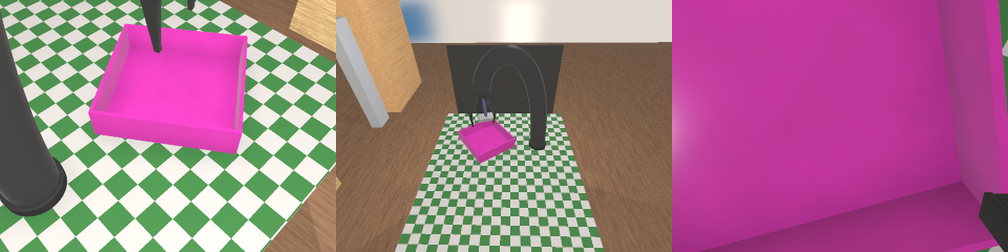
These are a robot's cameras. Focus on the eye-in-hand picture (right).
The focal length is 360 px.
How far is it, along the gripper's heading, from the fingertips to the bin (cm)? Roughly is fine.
12
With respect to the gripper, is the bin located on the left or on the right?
left
